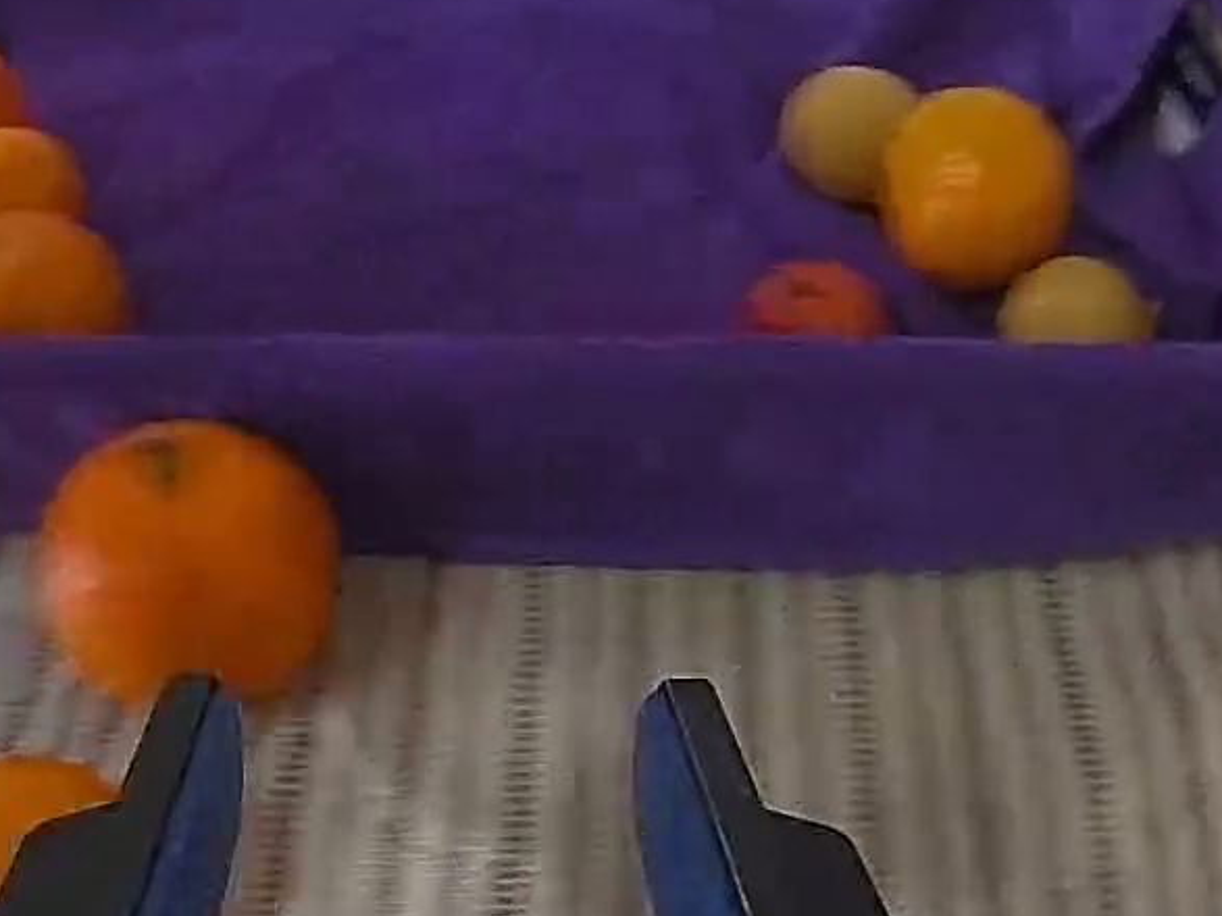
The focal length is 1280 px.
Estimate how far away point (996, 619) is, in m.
0.175
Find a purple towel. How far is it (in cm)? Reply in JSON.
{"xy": [473, 34], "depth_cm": 30.4}
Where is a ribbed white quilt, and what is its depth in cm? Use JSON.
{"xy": [1035, 846], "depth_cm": 14.8}
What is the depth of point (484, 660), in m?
0.186
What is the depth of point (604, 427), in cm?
17.7
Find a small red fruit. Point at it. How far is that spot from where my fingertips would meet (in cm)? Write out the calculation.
Where the fingertips would meet: at (444, 739), depth ~ 12.9 cm
Small red fruit: at (810, 298), depth ~ 19.7 cm
Ahead = object depth - fingertip depth = 19.7 - 12.9 = 6.8 cm
Right of the fingertips ~ 5.9 cm
Down from the fingertips ~ -5.0 cm
Total distance = sqrt(ahead**2 + right**2 + down**2) = sqrt(6.8**2 + 5.9**2 + (-5.0)**2) = 10.3 cm
